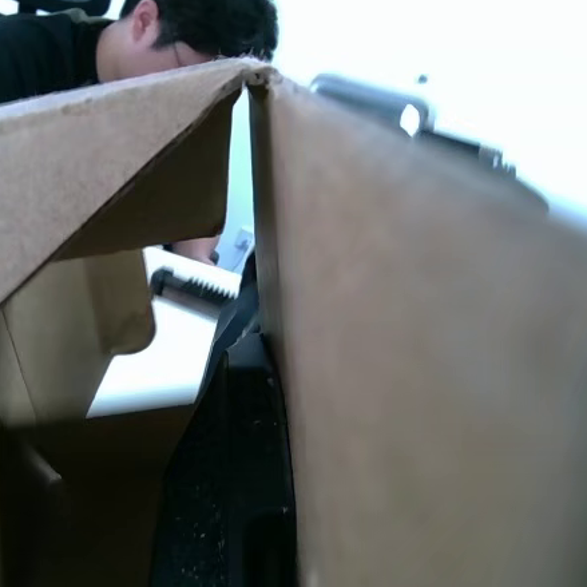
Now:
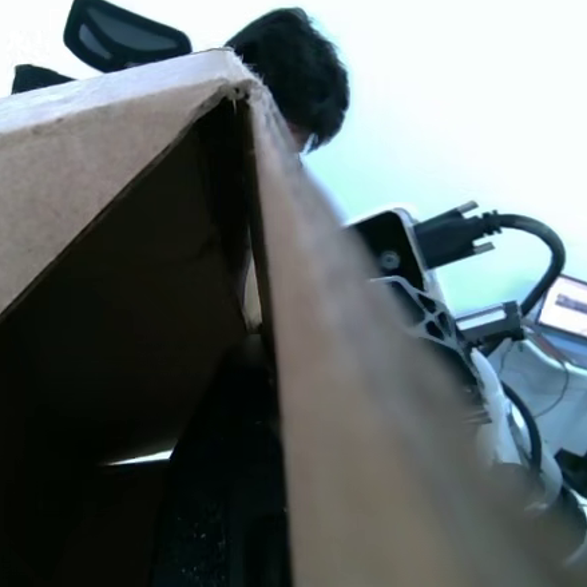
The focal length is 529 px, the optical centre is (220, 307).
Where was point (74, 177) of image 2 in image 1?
moved
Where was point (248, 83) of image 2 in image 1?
on the gripper
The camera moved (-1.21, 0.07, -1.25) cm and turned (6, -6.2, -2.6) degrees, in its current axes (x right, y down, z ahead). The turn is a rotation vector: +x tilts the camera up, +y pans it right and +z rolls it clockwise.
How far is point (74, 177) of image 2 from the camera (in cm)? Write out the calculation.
In image 1: it moved, so can't triangulate
Depth by eye ≈ 5.2 cm
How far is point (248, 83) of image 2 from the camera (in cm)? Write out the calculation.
In image 1: it moves with the camera, so can't triangulate
Depth by eye ≈ 6.2 cm
